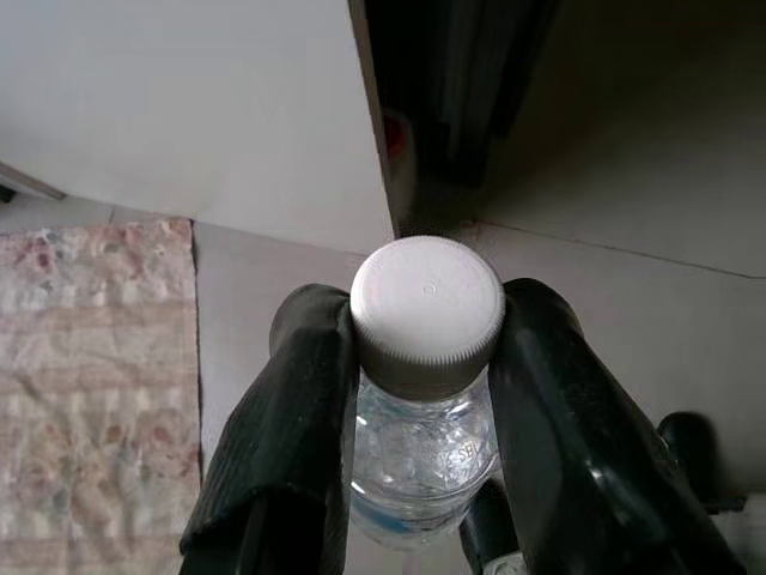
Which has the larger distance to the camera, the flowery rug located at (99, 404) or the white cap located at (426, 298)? The flowery rug
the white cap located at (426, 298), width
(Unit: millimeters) 26 mm
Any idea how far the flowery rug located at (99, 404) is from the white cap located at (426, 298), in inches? 32.8 in
